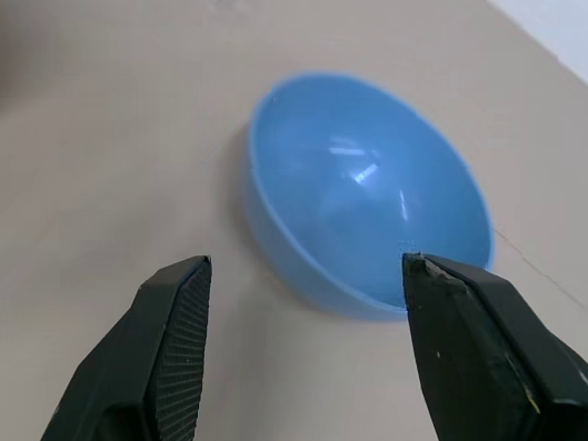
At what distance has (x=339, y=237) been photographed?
25.1 cm

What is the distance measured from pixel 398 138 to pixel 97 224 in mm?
183

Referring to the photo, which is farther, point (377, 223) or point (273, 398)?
point (377, 223)

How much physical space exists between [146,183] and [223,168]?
1.90 inches

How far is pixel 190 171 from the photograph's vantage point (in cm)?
24.0

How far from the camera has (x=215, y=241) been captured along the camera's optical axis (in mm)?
224

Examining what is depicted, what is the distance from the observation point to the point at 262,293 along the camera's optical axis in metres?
0.221

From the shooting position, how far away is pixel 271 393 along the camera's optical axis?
196 millimetres

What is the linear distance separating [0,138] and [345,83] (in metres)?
0.184

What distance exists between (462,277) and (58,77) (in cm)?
23.8

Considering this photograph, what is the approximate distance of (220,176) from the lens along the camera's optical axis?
9.81 inches

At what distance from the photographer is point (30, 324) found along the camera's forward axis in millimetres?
168

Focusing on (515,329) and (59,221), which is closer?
(515,329)

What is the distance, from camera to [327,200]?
0.853ft

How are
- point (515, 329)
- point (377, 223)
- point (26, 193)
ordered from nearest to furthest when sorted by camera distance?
point (515, 329)
point (26, 193)
point (377, 223)

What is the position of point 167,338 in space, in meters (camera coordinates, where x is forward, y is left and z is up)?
(0.067, 0.020, -0.018)

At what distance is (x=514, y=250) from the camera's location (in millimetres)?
345

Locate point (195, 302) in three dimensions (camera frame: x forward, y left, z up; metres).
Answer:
(0.086, 0.020, -0.016)

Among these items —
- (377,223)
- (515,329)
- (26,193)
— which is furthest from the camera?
(377,223)

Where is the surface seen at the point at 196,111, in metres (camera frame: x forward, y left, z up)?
(0.266, 0.060, 0.067)

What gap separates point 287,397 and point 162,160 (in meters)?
0.137

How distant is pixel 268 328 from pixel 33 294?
105 mm

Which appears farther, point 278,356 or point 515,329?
point 278,356
